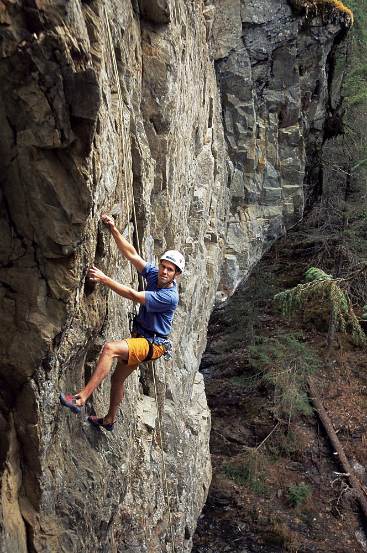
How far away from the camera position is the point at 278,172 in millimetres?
14016

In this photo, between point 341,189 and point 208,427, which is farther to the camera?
point 341,189

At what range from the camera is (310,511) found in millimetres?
13148

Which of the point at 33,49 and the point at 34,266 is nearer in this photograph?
the point at 33,49

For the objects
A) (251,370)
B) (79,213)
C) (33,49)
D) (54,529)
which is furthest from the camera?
(251,370)

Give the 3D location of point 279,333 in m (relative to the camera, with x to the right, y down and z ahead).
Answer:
(3.66, 2.19, 18.06)

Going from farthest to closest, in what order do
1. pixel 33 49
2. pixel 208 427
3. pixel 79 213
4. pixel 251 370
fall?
pixel 251 370, pixel 208 427, pixel 79 213, pixel 33 49

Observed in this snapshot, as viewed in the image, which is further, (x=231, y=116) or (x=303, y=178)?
(x=303, y=178)

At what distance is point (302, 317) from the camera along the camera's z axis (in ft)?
62.3

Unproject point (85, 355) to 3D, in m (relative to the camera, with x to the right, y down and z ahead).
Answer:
(-1.02, 0.83, 4.94)

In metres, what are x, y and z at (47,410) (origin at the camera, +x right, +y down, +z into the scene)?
(-1.20, 1.17, 4.16)

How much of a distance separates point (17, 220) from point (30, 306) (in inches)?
27.5

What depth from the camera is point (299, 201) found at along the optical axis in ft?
48.2

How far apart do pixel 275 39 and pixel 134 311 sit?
945 centimetres

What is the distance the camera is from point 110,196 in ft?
13.8

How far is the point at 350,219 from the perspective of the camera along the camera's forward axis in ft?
56.1

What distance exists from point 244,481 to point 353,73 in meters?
13.3

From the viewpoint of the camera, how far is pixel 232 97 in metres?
12.1

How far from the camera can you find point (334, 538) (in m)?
12.3

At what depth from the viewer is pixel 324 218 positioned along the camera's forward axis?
1739 cm

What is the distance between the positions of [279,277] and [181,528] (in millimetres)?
12291

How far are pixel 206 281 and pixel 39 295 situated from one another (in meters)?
7.88

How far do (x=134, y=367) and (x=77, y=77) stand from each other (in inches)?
118
